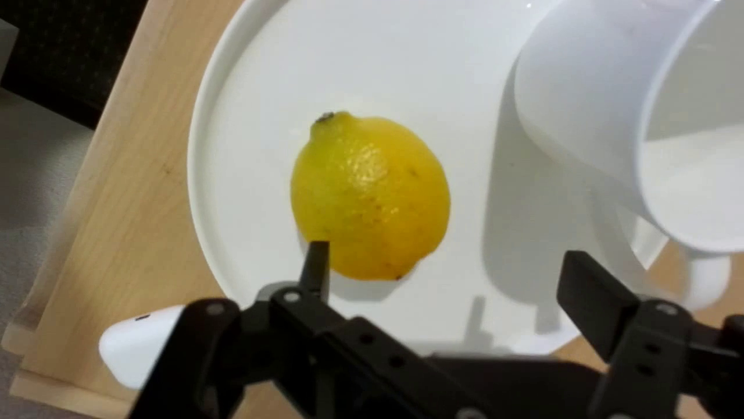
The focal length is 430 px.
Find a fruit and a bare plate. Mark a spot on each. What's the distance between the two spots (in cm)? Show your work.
Fruit: pixel (371, 197), depth: about 16.9 cm
Bare plate: pixel (244, 116), depth: about 21.7 cm
Offset across the image: about 7.7 cm
Depth offset = 21.7 - 16.9 = 4.8 cm
Distance = sqrt(offset across the image^2 + depth offset^2) = sqrt(7.7^2 + 4.8^2) = 9.1 cm
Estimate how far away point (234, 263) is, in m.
0.244
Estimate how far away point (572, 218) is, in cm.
26.0
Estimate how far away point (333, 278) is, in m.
0.257
